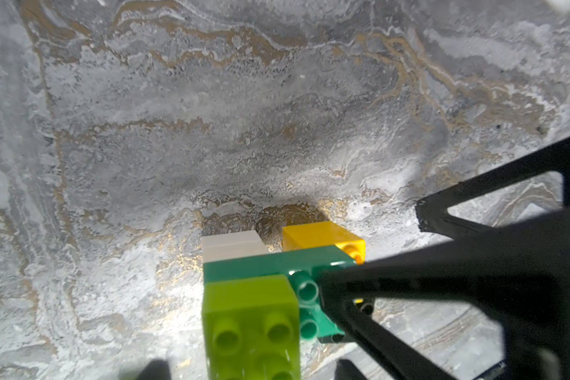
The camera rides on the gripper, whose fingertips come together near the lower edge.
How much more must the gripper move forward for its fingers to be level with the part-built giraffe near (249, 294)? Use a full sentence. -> Along the gripper's pointing direction, the part-built giraffe near (249, 294) lies ahead of the fingertips by 10 millimetres.
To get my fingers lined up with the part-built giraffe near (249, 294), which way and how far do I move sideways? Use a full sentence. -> The arm's lateral step to align the jaws with the part-built giraffe near (249, 294) is 1 millimetre left.
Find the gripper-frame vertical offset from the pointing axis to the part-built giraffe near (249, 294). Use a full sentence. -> The up/down move of the end effector in its own frame that lines it up with the part-built giraffe near (249, 294) is 26 millimetres up.
